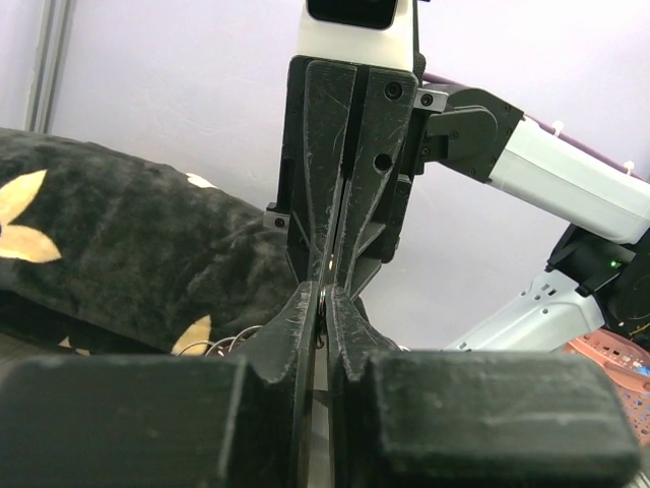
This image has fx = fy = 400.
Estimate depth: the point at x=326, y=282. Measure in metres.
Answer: The distance between the lens and the point at x=326, y=282 is 0.161 metres.
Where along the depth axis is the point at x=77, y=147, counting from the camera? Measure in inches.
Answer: From where the picture was taken, the point at x=77, y=147 is about 19.5 inches away.
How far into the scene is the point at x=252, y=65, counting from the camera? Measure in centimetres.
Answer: The point at x=252, y=65 lies at roughly 67.2 centimetres from the camera.
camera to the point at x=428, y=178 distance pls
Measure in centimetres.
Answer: From where the picture was taken, the point at x=428, y=178 is about 68.0 centimetres away.
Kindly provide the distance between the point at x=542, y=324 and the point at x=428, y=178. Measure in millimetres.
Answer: The point at x=428, y=178 lies at a distance from the point at x=542, y=324 of about 356 millimetres.
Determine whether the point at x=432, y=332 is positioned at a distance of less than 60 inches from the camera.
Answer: yes
